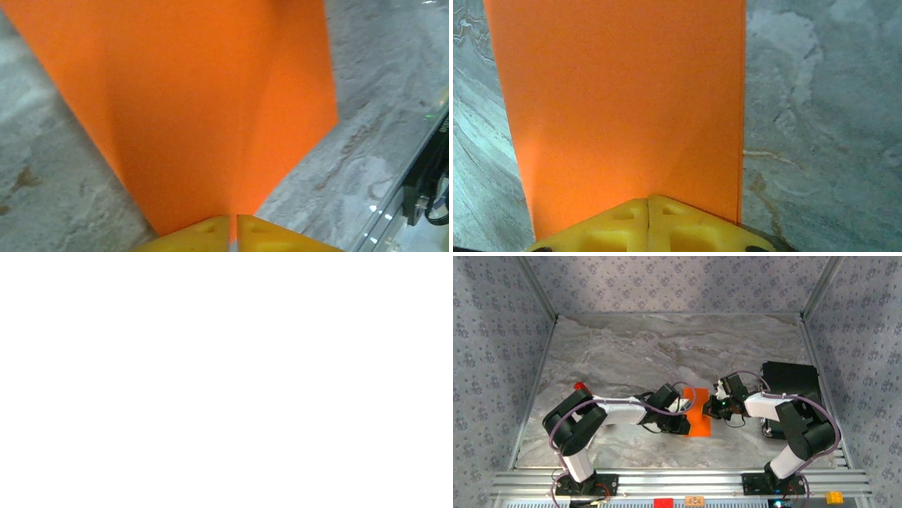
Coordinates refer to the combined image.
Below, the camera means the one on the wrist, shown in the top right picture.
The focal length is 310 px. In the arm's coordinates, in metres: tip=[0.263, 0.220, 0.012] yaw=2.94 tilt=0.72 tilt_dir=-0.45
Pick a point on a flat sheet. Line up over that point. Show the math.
Flat sheet: pixel (622, 45)
Spot straight below the gripper: (652, 210)
Error right in the picture ~ -0.008 m
Error up in the picture ~ 0.048 m
Picture right, in the arm's axes = (cos(yaw), sin(yaw)) = (cos(2.94), sin(2.94)) = (-0.980, 0.200)
Picture up, in the arm's axes = (-sin(yaw), cos(yaw)) = (-0.200, -0.980)
Move = error right * picture right + error up * picture up = -0.008 * (-0.980, 0.200) + 0.048 * (-0.200, -0.980) = (-0.002, -0.049) m
Target = tip + move = (0.263, 0.220) + (-0.002, -0.049) = (0.261, 0.171) m
Distance to move = sqrt((-0.002)**2 + (-0.049)**2) = 0.049 m
Already lined up (within 0.02 m)? 0.049 >= 0.02, so no
